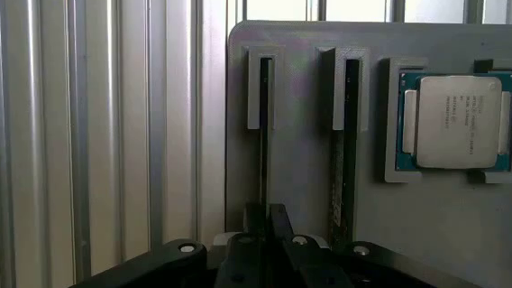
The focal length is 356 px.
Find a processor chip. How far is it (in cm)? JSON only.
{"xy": [456, 120], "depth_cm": 15.7}
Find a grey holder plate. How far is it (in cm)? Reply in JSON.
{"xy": [304, 102], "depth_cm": 17.1}
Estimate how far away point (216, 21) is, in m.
0.179
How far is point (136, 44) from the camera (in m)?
0.181
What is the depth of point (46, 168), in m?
0.185
